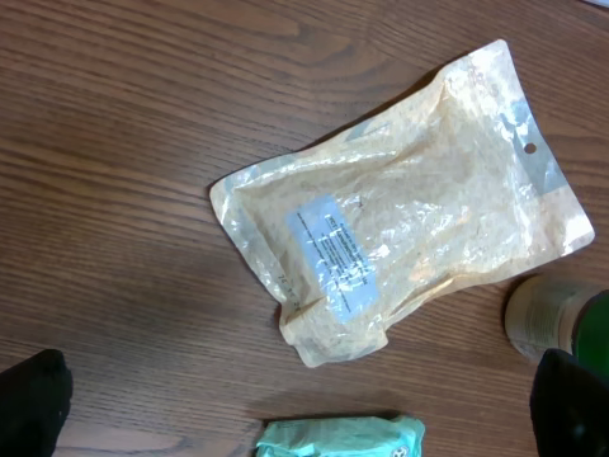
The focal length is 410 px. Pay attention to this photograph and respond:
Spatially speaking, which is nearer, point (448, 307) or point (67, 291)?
point (67, 291)

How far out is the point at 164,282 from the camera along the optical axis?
257 mm

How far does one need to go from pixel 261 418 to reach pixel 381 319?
0.11 meters

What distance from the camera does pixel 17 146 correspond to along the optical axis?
228mm

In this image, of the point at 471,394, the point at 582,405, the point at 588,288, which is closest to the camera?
the point at 582,405

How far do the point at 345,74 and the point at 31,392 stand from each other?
0.861ft

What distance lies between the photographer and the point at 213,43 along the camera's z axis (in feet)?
0.84

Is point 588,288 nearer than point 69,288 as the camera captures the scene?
No

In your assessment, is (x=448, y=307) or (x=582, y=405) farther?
(x=448, y=307)

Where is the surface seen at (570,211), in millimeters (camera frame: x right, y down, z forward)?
(183, -12, 297)

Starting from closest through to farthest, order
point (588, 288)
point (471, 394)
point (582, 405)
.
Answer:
point (582, 405)
point (588, 288)
point (471, 394)

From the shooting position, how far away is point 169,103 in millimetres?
252

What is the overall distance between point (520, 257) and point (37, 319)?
0.32 meters

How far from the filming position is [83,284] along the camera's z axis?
243mm

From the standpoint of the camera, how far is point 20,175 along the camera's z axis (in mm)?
230

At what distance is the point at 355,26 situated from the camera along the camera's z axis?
0.28 metres

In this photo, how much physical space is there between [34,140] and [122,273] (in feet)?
0.31

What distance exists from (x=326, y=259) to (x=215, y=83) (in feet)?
0.43

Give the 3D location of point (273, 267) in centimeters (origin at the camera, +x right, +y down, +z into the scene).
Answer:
(-2.0, 2.5, 26.5)

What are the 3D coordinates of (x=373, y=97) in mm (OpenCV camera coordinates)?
(48, -91, 291)

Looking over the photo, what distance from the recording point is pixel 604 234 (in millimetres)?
357

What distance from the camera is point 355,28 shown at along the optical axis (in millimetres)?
284

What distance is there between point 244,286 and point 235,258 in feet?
0.07
